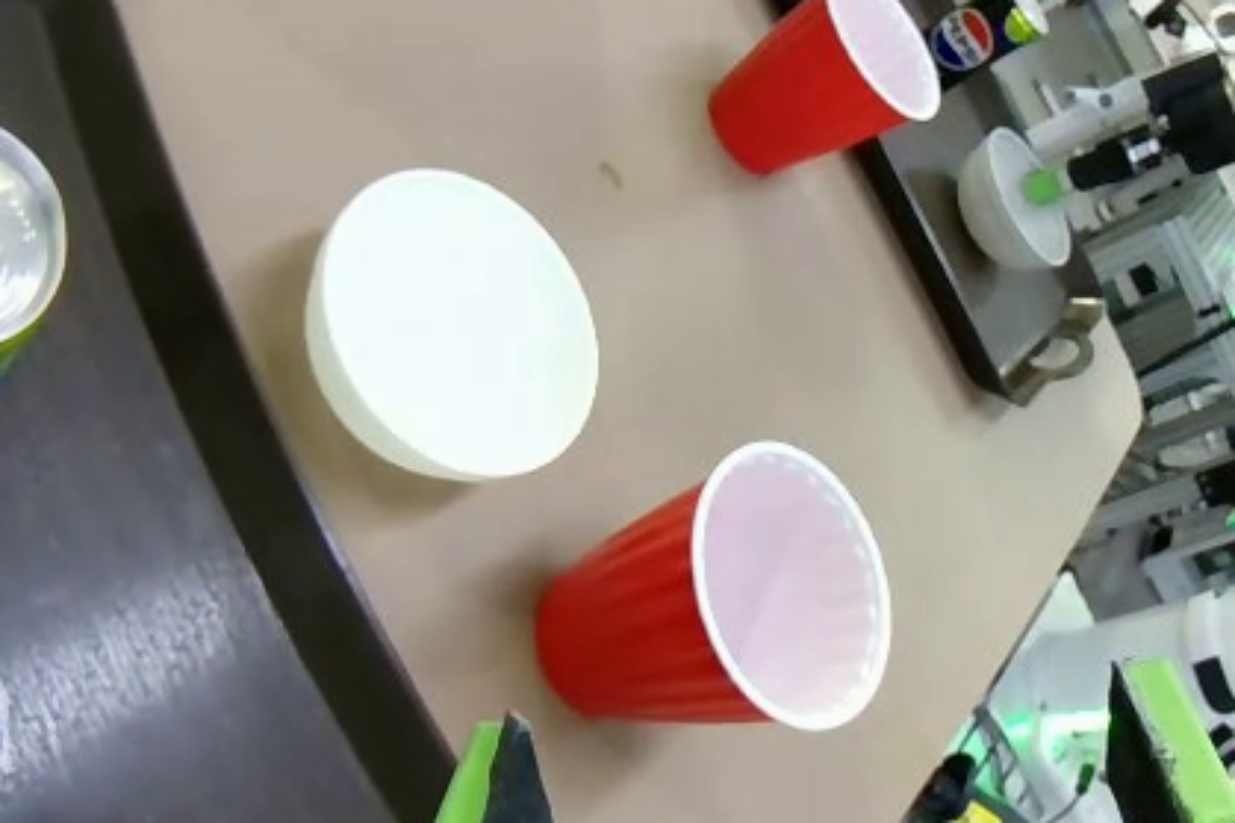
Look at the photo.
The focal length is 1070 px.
<question>Actual length of the red plastic cup located at x=838, y=72, please. (Unit: inches) A rough figure will do.</question>
<answer>5 in</answer>
<question>From this photo, how wide is the red plastic cup located at x=838, y=72? (Unit: inches) A rough figure will do.</question>
<answer>3 in</answer>
<question>Checking: how far is the red plastic cup located at x=838, y=72 from my camera right now? (Unit: inches) A rough figure will do.</question>
<answer>21 in</answer>
<question>Camera distance of the white bowl located at x=452, y=337? (Unit: inches) A rough figure will do.</question>
<answer>14 in</answer>
